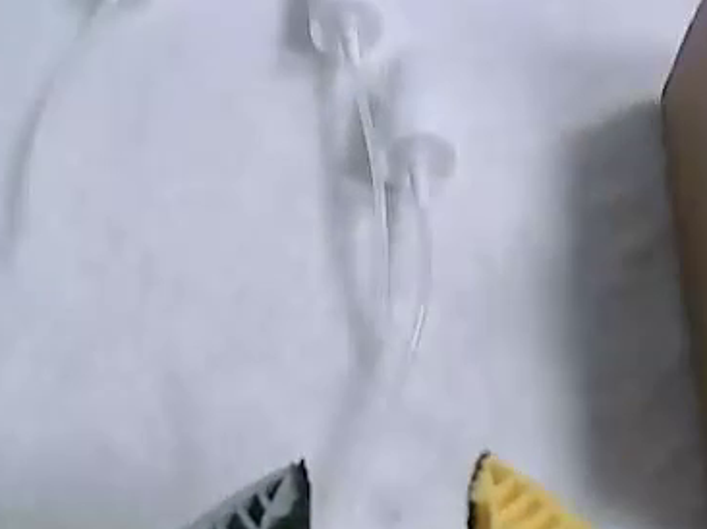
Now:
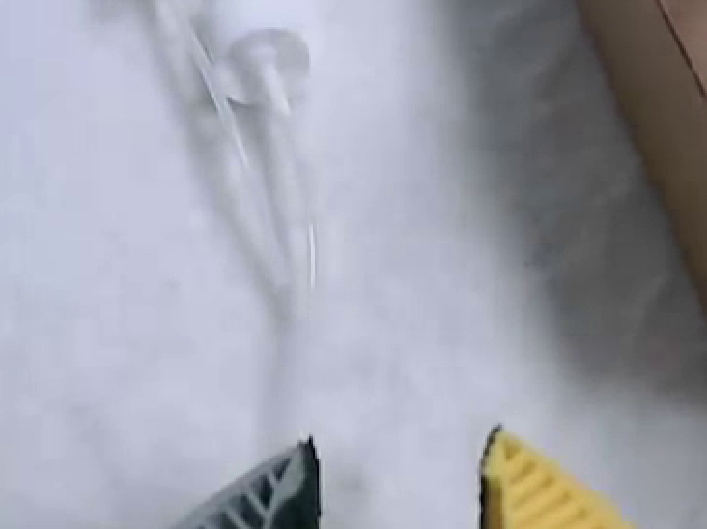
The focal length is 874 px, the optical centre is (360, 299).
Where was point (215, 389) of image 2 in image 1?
[294, 401]
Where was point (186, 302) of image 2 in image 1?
[290, 322]
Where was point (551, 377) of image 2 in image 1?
[573, 490]
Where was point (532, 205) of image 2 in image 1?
[594, 347]
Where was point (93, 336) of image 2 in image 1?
[203, 322]
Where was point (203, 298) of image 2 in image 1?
[305, 324]
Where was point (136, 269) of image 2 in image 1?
[255, 280]
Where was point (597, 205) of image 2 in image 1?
[646, 367]
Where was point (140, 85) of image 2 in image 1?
[301, 134]
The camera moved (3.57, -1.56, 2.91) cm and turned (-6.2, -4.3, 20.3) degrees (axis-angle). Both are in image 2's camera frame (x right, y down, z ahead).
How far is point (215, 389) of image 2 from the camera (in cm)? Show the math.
Same point in image 1: (294, 401)
Lens distortion: small
Without the rotation = (294, 401) rotated by (6.2, 4.3, -20.3) degrees = (381, 313)
Shift in x = 381 - 215 = 166 px
Pixels from centre = 381 - 360 = 21 px
Depth = (focal length * move right - pixels from centre * move ahead) / shift = (874 * 3.57 - 21 * 2.91) / 166 = (3120.18 - 61.11) / 166 = 3059.07 / 166 = 18.4 cm
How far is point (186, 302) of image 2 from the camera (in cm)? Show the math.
Same point in image 1: (290, 322)
Lens distortion: small
Without the rotation = (290, 322) rotated by (6.2, 4.3, -20.3) degrees = (350, 241)
Shift in x = 350 - 186 = 164 px
Pixels from centre = 350 - 360 = -10 px
Depth = (focal length * move right - pixels from centre * move ahead) / shift = (874 * 3.57 - (-10) * 2.91) / 164 = (3120.18 - (-29.1)) / 164 = 3149.28 / 164 = 19.2 cm
